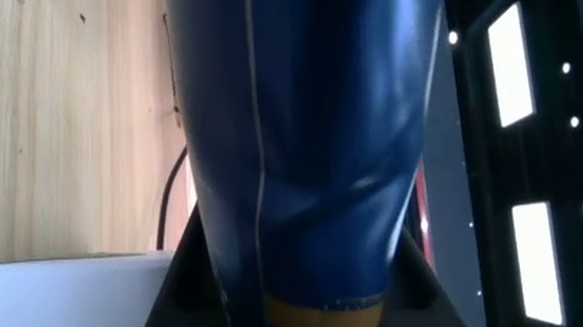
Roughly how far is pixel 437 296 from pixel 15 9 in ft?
0.523

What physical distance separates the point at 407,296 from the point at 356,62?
53 millimetres

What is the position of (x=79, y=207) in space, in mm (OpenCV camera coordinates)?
(-90, 19, 189)

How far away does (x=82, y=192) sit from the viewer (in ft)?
0.639

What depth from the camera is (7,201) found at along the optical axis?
13.6 centimetres

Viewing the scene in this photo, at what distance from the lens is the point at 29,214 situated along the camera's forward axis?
14.7 centimetres

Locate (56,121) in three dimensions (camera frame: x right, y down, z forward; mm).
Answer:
(-93, -17, 177)

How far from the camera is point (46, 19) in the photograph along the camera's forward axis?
0.177 metres

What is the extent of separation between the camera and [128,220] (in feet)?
0.854

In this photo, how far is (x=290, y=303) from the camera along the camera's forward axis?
0.062 m

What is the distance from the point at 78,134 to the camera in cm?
19.7

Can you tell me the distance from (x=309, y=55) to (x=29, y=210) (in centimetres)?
13.7

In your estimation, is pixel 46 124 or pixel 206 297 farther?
pixel 46 124

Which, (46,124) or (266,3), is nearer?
(266,3)

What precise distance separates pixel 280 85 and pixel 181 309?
0.046 m

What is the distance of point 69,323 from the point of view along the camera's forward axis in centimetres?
9.9

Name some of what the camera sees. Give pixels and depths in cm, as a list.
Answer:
- tube (296,145): 5.1 cm

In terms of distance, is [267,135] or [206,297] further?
[206,297]
